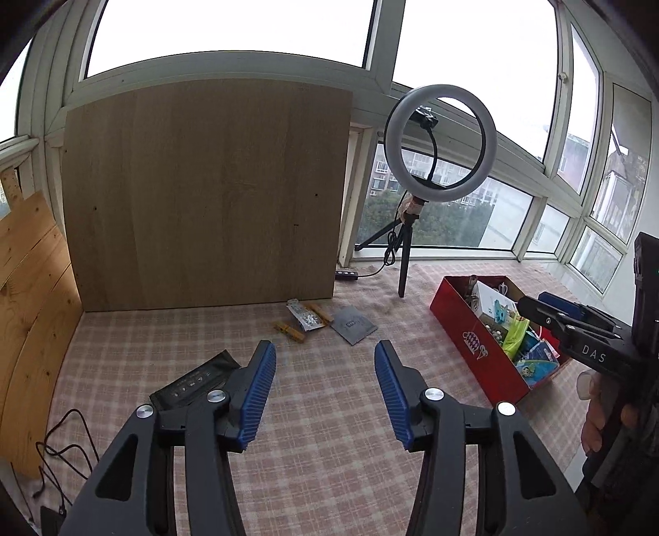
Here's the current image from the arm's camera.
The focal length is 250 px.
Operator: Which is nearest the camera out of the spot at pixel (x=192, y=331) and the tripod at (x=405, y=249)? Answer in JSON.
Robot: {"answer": "spot at pixel (x=192, y=331)"}
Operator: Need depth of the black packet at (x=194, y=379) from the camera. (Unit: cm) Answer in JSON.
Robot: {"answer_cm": 30.3}
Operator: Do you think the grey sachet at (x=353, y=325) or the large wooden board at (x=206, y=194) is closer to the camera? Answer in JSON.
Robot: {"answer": "large wooden board"}
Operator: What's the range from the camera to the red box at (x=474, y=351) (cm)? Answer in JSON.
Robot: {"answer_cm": 39.6}
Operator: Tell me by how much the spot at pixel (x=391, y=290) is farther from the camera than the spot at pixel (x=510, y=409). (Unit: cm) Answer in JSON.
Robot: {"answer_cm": 51.0}
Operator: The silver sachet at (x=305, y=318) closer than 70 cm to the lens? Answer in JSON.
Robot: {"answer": true}
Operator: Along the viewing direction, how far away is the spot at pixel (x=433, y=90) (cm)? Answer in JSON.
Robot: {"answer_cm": 31.4}
